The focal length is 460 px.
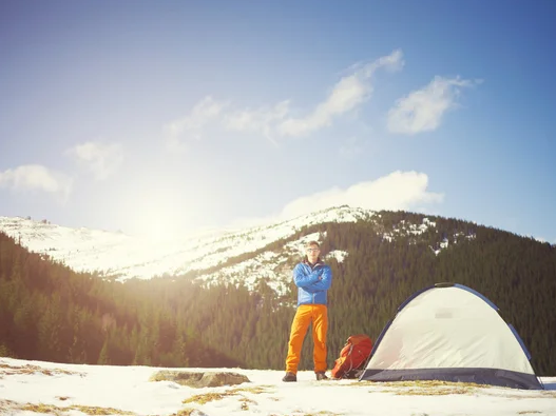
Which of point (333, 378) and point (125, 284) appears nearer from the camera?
point (333, 378)

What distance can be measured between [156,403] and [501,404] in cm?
462

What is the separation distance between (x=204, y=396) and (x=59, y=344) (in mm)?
16349

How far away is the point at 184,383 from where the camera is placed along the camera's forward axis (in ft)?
29.6

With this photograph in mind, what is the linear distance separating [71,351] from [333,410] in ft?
60.5

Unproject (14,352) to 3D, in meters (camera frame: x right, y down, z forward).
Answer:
(-9.93, 5.44, 17.42)

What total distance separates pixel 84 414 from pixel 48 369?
3996 millimetres

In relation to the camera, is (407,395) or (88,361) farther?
(88,361)

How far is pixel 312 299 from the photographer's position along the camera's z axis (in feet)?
33.7

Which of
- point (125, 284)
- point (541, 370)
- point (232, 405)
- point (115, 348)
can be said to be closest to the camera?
point (232, 405)

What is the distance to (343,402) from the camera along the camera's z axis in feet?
21.7

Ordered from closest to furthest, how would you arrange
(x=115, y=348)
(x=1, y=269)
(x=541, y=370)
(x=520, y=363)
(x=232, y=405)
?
(x=232, y=405)
(x=520, y=363)
(x=1, y=269)
(x=115, y=348)
(x=541, y=370)

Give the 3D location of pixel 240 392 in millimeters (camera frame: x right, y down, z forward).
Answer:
(-616, 3001, 7516)

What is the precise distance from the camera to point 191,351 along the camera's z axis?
31205mm

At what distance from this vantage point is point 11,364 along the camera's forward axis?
831cm

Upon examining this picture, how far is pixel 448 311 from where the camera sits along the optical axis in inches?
417

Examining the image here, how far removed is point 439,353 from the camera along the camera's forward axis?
10.3 metres

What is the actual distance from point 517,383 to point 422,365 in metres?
1.88

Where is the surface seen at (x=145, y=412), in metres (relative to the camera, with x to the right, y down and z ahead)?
(-1.60, 2.47, 5.58)

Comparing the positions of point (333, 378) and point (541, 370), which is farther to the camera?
point (541, 370)

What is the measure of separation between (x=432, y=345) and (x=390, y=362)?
3.28 ft

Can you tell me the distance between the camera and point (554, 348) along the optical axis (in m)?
75.3

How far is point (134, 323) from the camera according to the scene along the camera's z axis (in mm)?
29159
